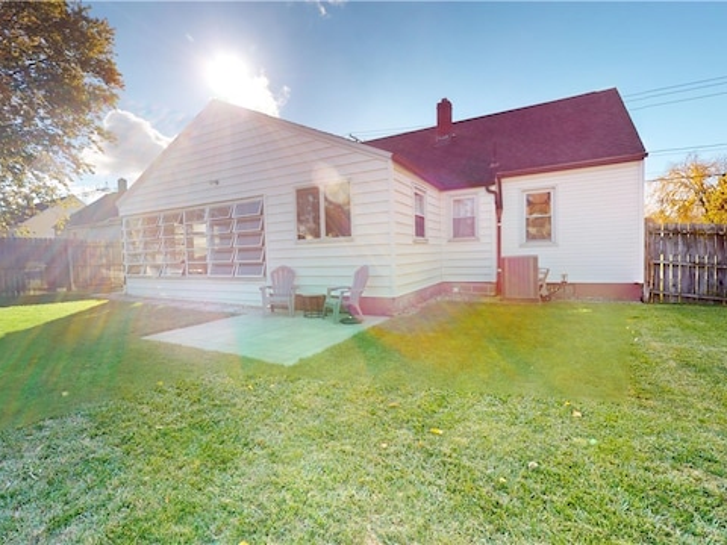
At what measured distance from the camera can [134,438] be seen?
2.56 meters

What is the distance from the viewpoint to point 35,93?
45.8ft

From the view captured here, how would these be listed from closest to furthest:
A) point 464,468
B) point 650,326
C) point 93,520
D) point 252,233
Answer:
point 93,520 < point 464,468 < point 650,326 < point 252,233

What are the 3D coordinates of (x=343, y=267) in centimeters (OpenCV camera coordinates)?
(-48, -11, 772)

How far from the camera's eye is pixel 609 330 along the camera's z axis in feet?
20.2

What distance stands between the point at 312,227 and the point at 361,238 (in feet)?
4.01

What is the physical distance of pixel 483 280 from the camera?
10.5 m

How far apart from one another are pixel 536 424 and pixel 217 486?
90.0 inches

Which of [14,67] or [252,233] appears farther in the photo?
[14,67]

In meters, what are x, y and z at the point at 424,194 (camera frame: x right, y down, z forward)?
(1.43, -1.92, 9.30)

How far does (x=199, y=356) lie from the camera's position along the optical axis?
469 centimetres

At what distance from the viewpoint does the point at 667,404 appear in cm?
334

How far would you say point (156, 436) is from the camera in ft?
8.49

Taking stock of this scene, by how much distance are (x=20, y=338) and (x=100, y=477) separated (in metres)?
5.39

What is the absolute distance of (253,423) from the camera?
286cm

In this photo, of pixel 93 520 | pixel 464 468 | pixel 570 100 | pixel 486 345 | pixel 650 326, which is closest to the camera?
pixel 93 520

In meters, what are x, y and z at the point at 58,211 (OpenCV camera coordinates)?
(-30.92, -6.19, 34.29)

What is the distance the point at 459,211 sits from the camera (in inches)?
431

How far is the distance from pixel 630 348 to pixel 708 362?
2.33 ft

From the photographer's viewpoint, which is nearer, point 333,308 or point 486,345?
point 486,345

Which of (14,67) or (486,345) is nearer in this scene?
(486,345)

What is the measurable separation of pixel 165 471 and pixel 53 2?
19.9m

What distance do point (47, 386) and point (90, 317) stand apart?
4934 millimetres
